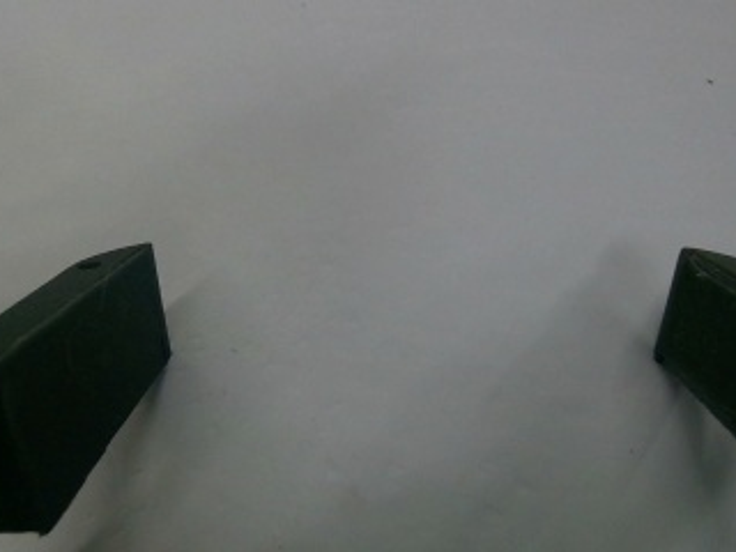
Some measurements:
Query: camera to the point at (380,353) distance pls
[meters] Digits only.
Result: 0.097
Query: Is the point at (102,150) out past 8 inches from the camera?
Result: no
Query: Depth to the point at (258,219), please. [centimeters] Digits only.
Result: 10.9
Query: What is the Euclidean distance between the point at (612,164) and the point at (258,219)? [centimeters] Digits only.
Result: 8.2
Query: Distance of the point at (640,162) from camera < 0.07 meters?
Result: no
